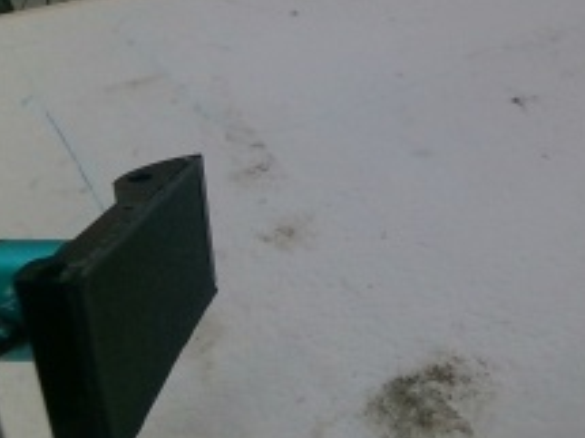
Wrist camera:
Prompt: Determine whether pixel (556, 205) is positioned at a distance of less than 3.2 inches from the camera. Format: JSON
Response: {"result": false}

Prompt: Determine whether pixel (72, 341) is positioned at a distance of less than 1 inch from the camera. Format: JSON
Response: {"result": false}

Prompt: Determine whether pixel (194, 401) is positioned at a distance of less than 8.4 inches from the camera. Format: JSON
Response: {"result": true}

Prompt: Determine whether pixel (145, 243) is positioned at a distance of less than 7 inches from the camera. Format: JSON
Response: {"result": true}

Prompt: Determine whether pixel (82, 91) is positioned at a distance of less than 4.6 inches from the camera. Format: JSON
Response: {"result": false}

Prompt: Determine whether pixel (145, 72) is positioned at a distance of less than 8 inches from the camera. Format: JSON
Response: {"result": false}

